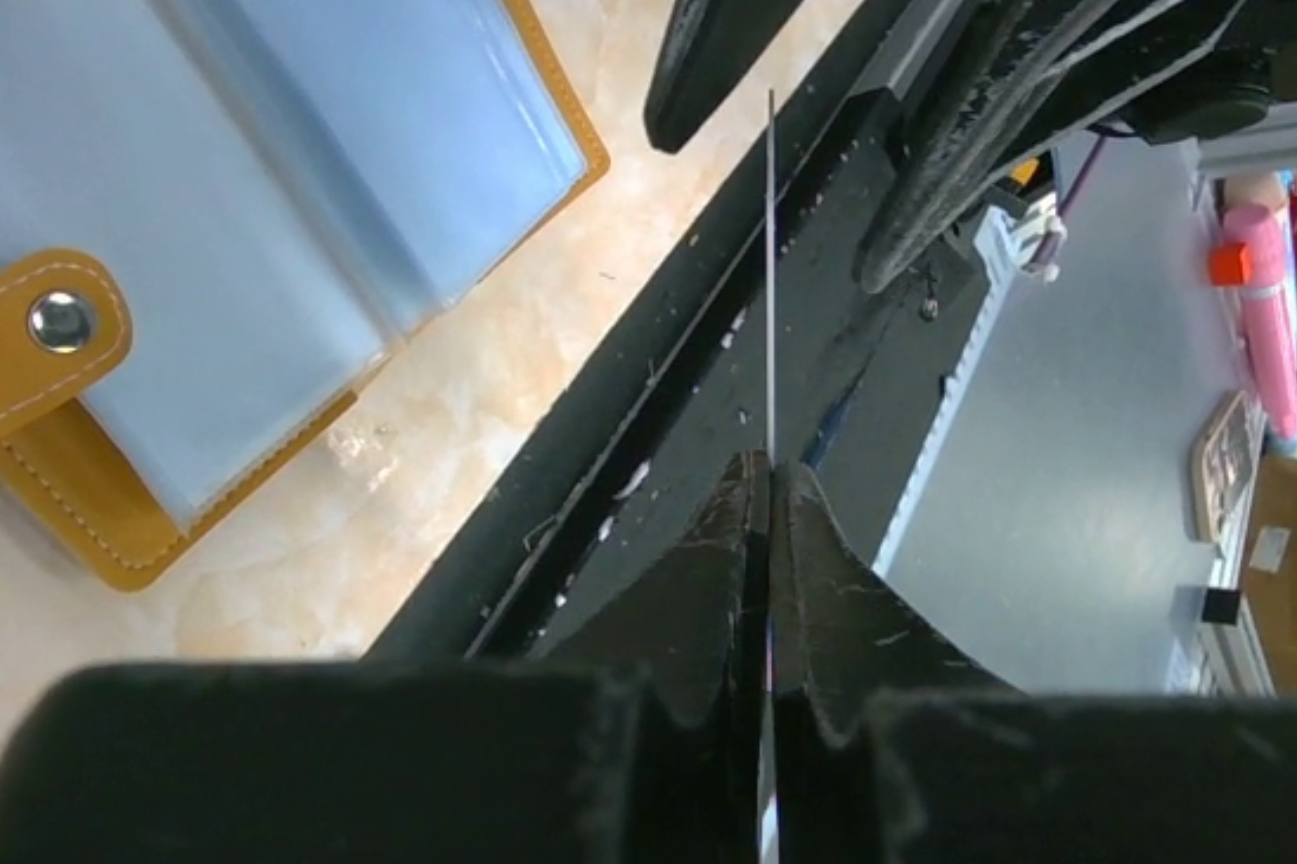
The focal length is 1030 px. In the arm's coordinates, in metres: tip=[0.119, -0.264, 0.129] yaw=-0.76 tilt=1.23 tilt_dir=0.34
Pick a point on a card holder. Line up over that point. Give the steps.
Card holder: at (199, 81)
Spot straight below the gripper: (337, 486)
Error right in the image ~ -0.041 m
Error up in the image ~ 0.075 m
Image right, in the arm's axes = (cos(yaw), sin(yaw)) = (cos(-0.76), sin(-0.76)) = (0.725, -0.689)
Image up, in the arm's axes = (-sin(yaw), cos(yaw)) = (0.689, 0.725)
Move = error right * image right + error up * image up = -0.041 * (0.725, -0.689) + 0.075 * (0.689, 0.725) = (0.022, 0.083) m
Goal = tip + move = (0.119, -0.264) + (0.022, 0.083) = (0.141, -0.181) m
Length of the move = sqrt(0.022**2 + 0.083**2) = 0.086 m
Lined up to begin with (within 0.02 m)? 0.086 >= 0.02, so no
